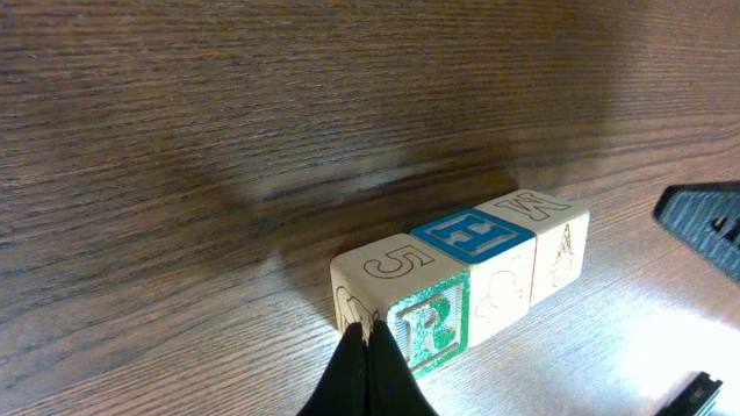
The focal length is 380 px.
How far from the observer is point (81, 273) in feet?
0.272

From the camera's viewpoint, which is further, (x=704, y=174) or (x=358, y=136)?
(x=704, y=174)

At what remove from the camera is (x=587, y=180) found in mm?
187

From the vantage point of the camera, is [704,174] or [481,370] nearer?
[481,370]

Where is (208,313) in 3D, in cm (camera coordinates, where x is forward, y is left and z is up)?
(10.1, 4.4, -2.8)

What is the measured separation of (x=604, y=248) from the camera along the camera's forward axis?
8.68 inches

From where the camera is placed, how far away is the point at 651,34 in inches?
7.12

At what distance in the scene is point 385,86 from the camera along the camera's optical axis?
0.111 metres

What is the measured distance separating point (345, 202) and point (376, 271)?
23mm

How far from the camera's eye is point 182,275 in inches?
3.74

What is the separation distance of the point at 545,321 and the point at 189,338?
182 mm

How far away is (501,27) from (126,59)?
11.2cm

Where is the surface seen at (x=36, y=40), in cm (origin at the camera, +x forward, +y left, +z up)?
(6.9, 6.1, 3.1)

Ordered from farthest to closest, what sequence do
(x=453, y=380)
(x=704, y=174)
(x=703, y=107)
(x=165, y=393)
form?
(x=704, y=174)
(x=703, y=107)
(x=453, y=380)
(x=165, y=393)

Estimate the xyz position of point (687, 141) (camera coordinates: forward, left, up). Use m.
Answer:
(0.241, -0.205, 0.043)

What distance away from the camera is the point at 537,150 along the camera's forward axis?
15.8cm

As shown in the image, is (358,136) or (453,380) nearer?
(358,136)

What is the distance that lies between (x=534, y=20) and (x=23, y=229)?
0.526 ft

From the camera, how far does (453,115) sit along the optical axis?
128 millimetres

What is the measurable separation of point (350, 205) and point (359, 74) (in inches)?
1.49

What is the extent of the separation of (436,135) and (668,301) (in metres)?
0.319

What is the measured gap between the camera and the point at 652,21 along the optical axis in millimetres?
178

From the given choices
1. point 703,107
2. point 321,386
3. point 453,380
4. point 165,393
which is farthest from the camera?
point 703,107
